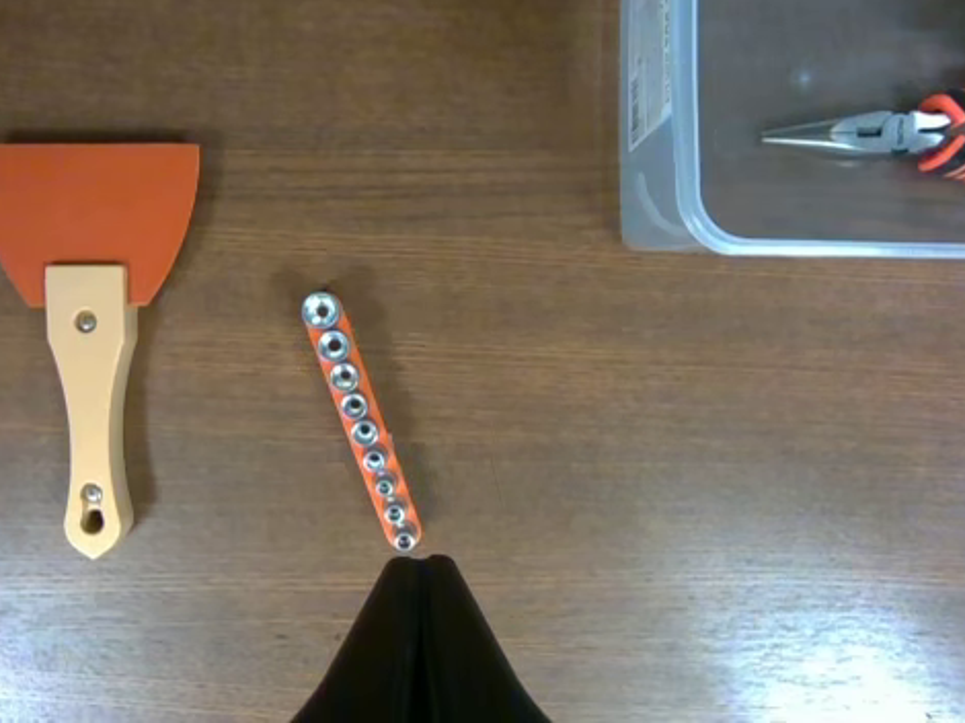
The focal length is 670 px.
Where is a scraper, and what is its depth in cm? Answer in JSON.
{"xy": [91, 344], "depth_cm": 28.9}
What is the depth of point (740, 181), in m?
0.310
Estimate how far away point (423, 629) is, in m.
0.073
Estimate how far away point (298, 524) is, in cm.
31.1
